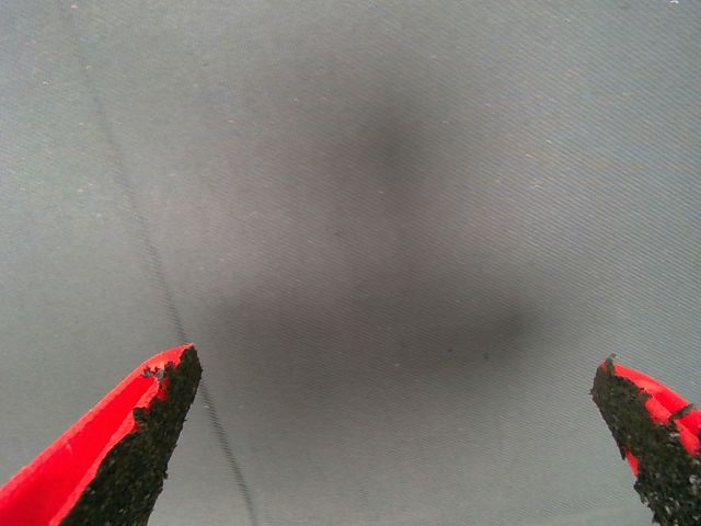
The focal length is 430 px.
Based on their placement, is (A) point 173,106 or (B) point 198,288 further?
(B) point 198,288

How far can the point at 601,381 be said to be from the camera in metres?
0.095

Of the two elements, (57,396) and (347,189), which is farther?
(57,396)

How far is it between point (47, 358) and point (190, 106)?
104 millimetres

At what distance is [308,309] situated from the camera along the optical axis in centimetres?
15.1

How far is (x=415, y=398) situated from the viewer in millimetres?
168

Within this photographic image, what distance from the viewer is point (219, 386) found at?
0.160m

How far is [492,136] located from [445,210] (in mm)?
27

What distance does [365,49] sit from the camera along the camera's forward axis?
4.82 inches

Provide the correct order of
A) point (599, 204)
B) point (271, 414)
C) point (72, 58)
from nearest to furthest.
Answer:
point (72, 58) < point (599, 204) < point (271, 414)

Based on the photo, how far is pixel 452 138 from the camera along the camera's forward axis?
133mm

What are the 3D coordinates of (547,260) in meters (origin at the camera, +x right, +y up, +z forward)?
(0.067, 0.003, 0.151)

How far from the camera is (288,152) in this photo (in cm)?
13.1

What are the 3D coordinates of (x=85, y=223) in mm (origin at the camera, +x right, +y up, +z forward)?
(-87, 15, 135)

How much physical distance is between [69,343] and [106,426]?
99mm

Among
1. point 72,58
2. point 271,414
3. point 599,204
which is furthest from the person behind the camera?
point 271,414

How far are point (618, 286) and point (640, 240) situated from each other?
0.018m

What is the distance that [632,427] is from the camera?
84mm

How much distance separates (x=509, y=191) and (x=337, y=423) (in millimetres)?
109

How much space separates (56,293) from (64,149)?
49 mm

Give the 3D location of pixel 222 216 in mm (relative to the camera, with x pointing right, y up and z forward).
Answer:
(-43, 17, 137)

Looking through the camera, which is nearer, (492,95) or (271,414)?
(492,95)

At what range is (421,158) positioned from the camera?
5.31 inches
